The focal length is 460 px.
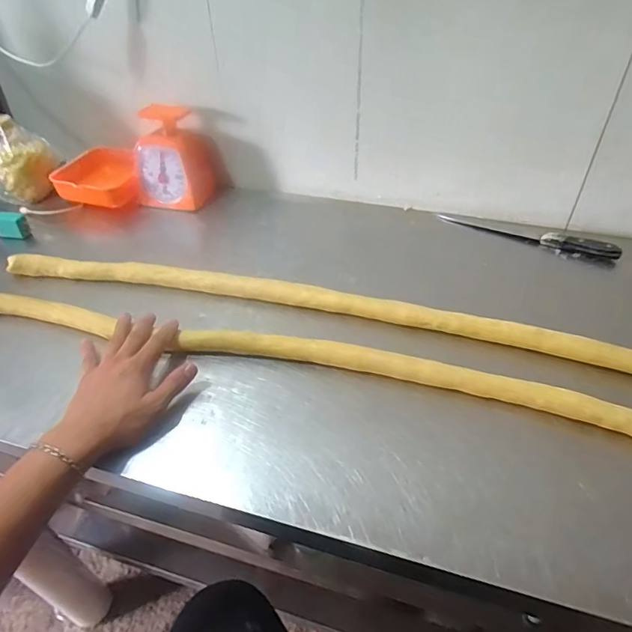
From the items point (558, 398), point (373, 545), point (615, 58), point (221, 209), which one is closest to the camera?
point (373, 545)

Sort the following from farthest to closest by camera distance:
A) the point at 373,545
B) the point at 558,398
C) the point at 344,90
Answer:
the point at 344,90 > the point at 558,398 > the point at 373,545

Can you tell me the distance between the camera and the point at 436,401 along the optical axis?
537 mm

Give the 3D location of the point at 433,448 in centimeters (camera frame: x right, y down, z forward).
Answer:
(12.6, 14.2, 49.5)

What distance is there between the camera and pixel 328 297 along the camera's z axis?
635 mm

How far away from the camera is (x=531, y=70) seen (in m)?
0.67

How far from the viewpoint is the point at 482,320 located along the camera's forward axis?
0.59 meters

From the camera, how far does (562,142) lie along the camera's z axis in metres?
0.70

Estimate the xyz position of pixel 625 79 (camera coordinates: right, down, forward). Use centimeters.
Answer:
(42.1, -32.1, 62.8)

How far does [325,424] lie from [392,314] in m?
0.18

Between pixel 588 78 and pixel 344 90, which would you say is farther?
pixel 344 90

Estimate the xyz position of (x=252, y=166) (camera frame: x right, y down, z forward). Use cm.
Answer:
(-11.9, -28.2, 87.1)

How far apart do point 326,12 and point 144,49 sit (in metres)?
0.34

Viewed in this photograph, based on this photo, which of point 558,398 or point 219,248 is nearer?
point 558,398

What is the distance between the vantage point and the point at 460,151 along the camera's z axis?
0.76 meters

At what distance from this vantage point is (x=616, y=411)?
1.575ft

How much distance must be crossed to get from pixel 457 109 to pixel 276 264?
0.38 m

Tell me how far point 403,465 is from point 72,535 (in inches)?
34.07

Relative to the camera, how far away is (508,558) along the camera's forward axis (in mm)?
405

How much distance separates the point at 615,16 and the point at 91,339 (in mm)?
806

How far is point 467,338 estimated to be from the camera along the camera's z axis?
601 mm

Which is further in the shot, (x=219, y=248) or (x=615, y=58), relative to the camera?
(x=219, y=248)

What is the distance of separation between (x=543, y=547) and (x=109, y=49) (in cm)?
96.3
